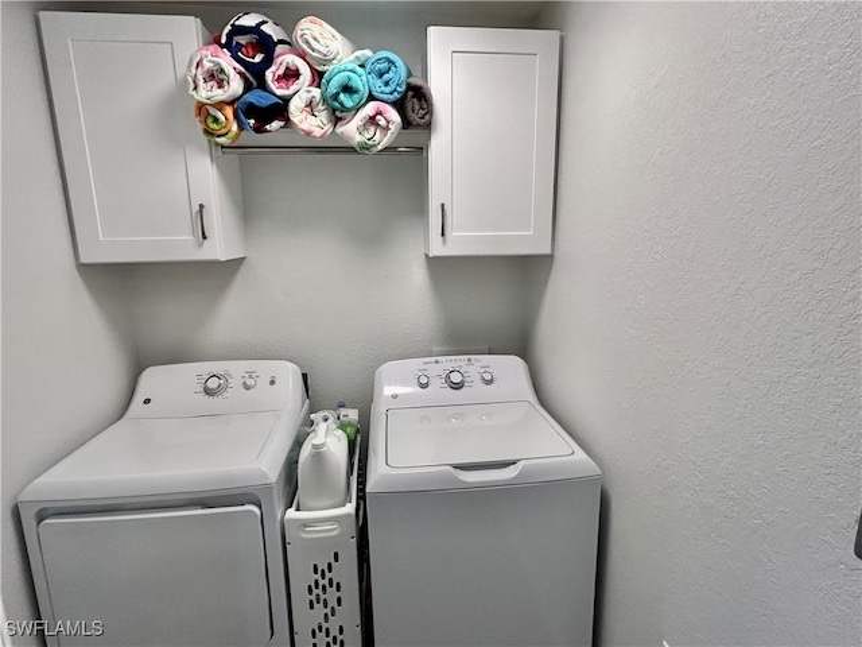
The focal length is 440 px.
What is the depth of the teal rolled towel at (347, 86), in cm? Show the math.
Edge pixels: (345, 61), (345, 112)
True size ≈ 16.4 cm
Size in pixels = 112 - 61 = 51 px
Distance = focal length × true size / size in pixels = 440 × 16.4 / 51 = 141.5 cm
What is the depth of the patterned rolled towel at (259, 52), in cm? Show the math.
Edge pixels: (227, 23), (272, 65)
True size ≈ 19.3 cm
Size in pixels = √((272 - 227)² + (65 - 23)²) = 62 px
Distance = focal length × true size / size in pixels = 440 × 19.3 / 62 = 137.0 cm
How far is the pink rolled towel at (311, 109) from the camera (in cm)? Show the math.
Edge pixels: (311, 86), (311, 138)
True size ≈ 16.7 cm
Size in pixels = 138 - 86 = 52 px
Distance = focal length × true size / size in pixels = 440 × 16.7 / 52 = 141.3 cm
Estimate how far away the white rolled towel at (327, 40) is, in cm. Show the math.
Edge pixels: (298, 21), (339, 62)
True size ≈ 18.3 cm
Size in pixels = √((339 - 298)² + (62 - 21)²) = 58 px
Distance = focal length × true size / size in pixels = 440 × 18.3 / 58 = 138.8 cm
